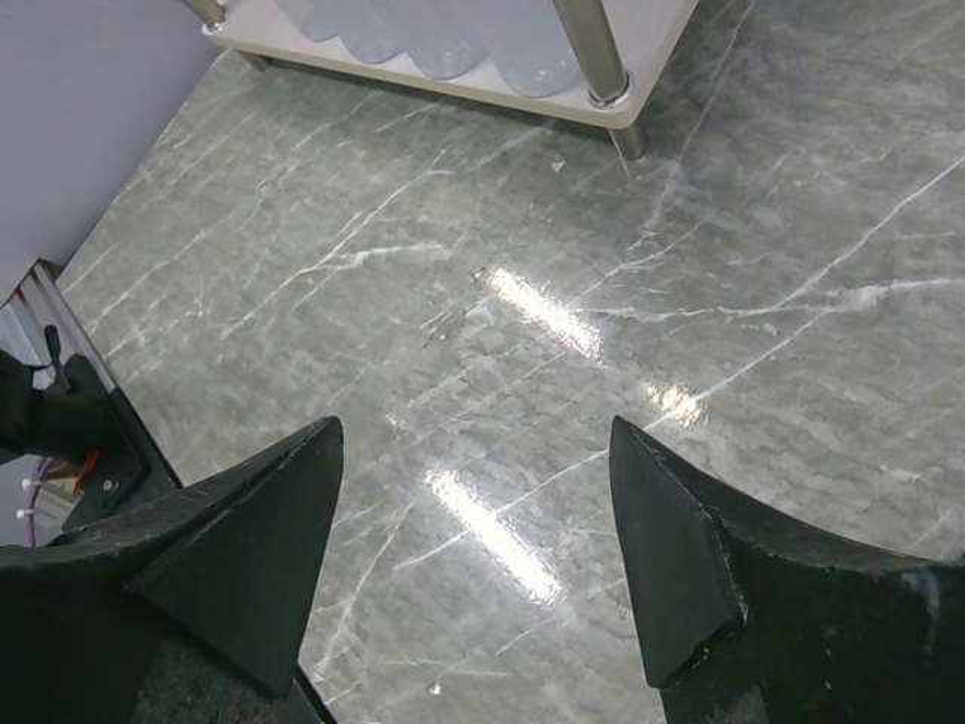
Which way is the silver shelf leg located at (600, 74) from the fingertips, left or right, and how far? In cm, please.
right 6.8 cm
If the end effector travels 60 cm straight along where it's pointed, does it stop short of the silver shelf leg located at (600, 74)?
no
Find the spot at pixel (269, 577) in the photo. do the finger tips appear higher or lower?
higher
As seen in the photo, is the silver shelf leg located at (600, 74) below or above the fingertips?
above
